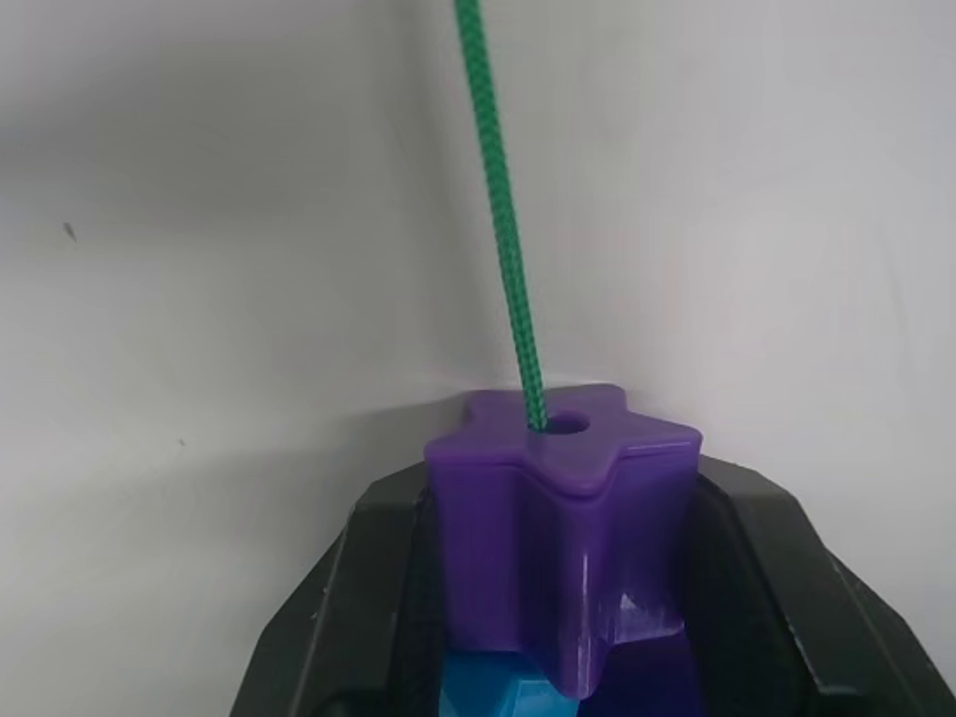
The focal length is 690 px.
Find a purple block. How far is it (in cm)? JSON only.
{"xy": [561, 517], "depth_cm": 7.5}
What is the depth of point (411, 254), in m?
0.09
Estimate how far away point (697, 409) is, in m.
0.10
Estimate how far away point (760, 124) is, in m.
0.08
